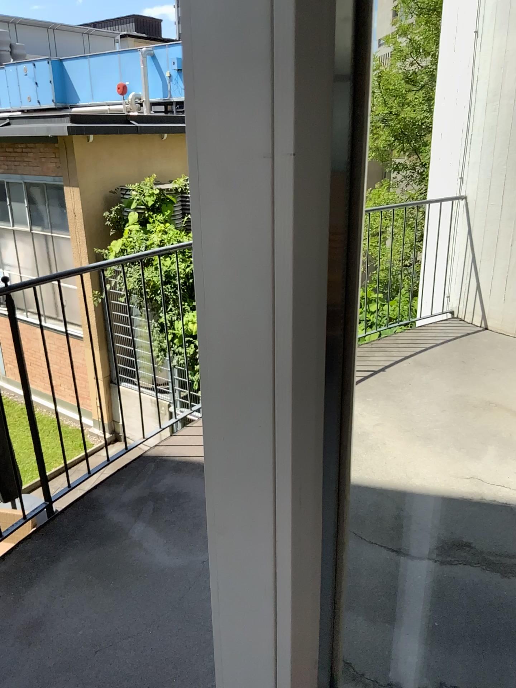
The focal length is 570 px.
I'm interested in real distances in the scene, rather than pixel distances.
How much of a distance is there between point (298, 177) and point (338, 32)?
0.07 metres

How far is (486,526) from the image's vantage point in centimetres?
235

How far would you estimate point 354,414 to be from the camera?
4.78 ft

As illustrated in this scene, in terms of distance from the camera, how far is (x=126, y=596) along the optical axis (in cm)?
204

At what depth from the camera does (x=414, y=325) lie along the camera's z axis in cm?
126

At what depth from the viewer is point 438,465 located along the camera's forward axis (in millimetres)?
1185

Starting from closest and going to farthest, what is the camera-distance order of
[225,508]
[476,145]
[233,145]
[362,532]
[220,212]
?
1. [233,145]
2. [220,212]
3. [225,508]
4. [476,145]
5. [362,532]

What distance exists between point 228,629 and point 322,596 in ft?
0.34

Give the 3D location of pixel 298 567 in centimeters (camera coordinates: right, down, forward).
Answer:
(3, 17, 43)

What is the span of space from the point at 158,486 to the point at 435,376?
178cm

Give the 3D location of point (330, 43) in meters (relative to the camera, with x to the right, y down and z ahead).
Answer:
(0.04, -0.15, 0.29)

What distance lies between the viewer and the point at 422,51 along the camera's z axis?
112 centimetres

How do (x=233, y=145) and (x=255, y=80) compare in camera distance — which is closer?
(x=255, y=80)

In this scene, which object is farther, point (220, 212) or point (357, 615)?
point (357, 615)

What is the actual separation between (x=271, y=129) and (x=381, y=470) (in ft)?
4.05

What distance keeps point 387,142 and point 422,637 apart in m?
1.56

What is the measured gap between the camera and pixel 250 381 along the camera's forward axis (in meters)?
0.38

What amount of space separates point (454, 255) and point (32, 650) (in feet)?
5.76

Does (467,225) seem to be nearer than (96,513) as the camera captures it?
Yes

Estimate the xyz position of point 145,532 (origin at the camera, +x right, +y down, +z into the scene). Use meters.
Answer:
(-0.46, 0.80, 2.36)

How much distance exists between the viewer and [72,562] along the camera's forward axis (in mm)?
2203

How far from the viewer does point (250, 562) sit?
0.44 m

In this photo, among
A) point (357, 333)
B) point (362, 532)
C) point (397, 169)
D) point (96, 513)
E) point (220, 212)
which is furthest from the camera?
point (96, 513)
